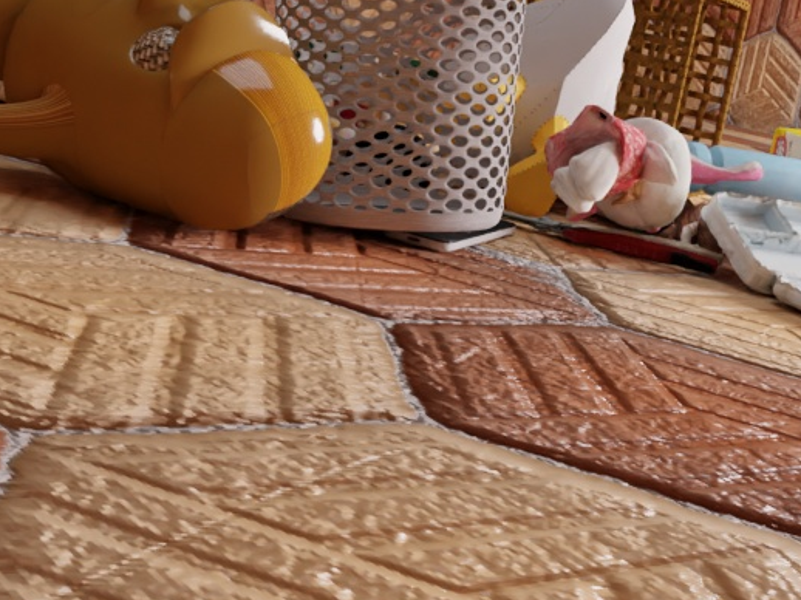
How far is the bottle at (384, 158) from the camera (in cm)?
104.1
